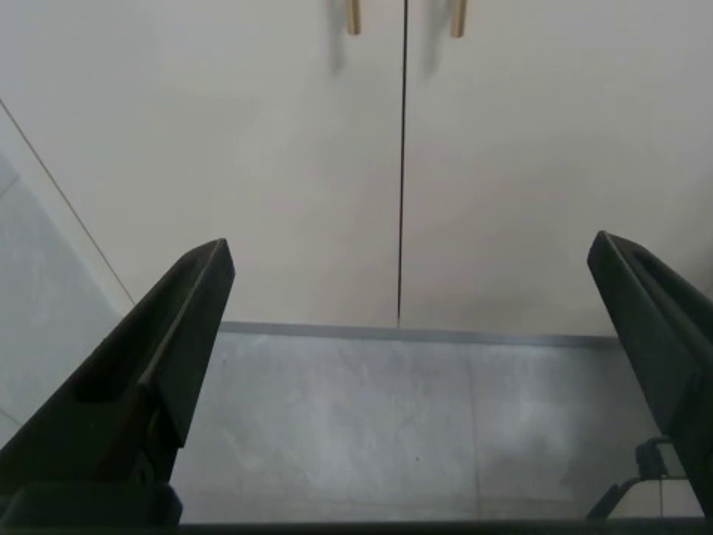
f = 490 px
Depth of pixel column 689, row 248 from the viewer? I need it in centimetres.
55.0 centimetres

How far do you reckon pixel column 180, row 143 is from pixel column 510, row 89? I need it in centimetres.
31.6 centimetres

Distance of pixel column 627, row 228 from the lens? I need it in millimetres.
533 millimetres

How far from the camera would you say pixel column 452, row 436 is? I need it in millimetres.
703 millimetres

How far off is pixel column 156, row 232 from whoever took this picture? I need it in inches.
23.0 inches

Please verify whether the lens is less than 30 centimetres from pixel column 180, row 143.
no

